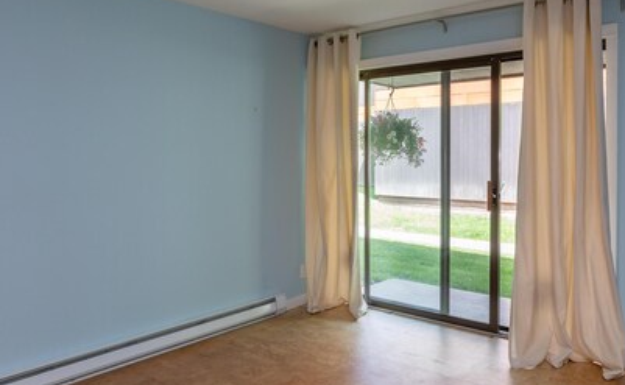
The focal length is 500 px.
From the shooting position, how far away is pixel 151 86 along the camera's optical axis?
11.9 ft

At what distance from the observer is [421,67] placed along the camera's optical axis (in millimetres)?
3985

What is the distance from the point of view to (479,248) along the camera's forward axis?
3812mm

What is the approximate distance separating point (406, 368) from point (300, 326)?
3.73 feet

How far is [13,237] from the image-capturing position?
3.10 metres

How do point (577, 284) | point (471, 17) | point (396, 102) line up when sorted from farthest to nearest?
point (396, 102)
point (471, 17)
point (577, 284)

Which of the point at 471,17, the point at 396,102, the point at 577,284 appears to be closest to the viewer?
the point at 577,284

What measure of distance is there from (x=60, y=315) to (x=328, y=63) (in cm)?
269

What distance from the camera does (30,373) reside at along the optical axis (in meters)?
3.15

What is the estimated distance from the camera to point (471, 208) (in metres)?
3.81

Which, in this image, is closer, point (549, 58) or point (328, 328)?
point (549, 58)

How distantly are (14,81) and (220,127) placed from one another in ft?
4.51

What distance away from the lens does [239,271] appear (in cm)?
424

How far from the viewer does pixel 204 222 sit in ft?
13.1

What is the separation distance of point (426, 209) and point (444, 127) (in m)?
0.71

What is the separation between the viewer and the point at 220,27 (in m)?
3.98

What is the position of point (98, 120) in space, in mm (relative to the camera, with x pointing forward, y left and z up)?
(3395, 1324, 461)

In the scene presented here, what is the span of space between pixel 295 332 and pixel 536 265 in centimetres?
188

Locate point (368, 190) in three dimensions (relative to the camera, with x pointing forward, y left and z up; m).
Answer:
(4.50, -0.52, 0.02)

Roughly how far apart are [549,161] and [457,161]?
0.87 meters

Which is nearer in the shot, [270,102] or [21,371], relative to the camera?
[21,371]

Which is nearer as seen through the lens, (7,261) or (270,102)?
(7,261)

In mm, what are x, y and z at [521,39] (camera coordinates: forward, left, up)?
(3276, -1450, 1061)
